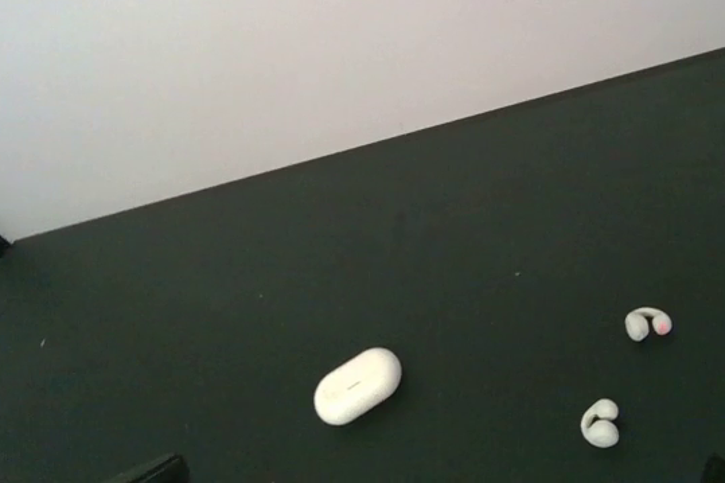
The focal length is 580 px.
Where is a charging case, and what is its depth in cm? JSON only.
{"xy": [359, 382], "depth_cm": 41.1}
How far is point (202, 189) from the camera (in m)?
0.76
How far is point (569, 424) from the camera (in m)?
0.36
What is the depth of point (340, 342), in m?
0.47
